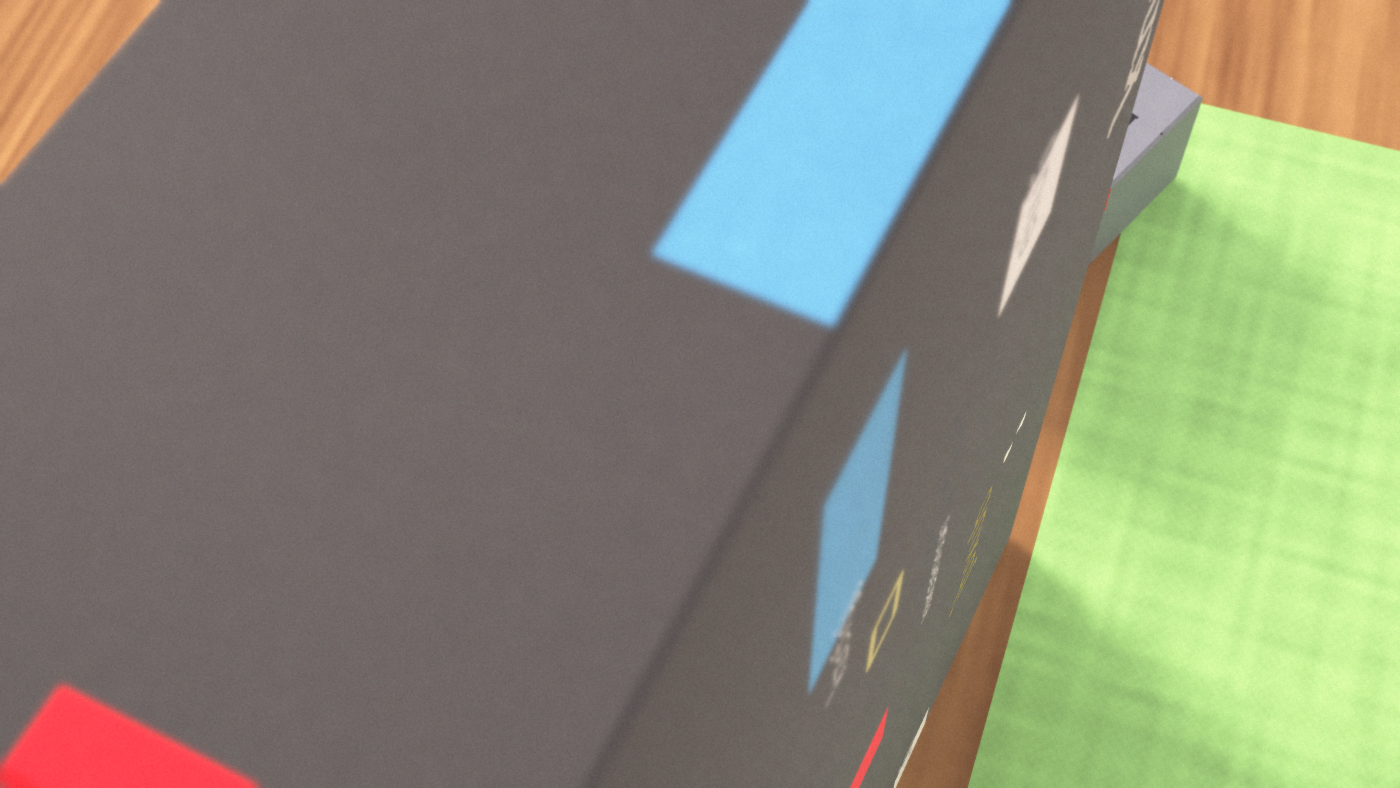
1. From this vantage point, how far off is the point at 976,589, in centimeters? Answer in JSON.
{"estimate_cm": 33.7}
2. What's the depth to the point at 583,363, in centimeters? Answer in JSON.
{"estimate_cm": 11.8}
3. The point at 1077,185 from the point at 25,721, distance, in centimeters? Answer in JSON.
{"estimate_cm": 15.3}
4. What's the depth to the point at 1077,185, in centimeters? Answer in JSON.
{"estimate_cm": 22.2}
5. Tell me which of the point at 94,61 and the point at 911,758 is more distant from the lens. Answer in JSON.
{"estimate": "point at 94,61"}
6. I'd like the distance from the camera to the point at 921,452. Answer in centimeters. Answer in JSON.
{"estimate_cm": 18.2}
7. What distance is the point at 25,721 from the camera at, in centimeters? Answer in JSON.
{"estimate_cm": 10.6}
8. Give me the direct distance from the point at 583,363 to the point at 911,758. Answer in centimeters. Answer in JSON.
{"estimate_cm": 24.4}
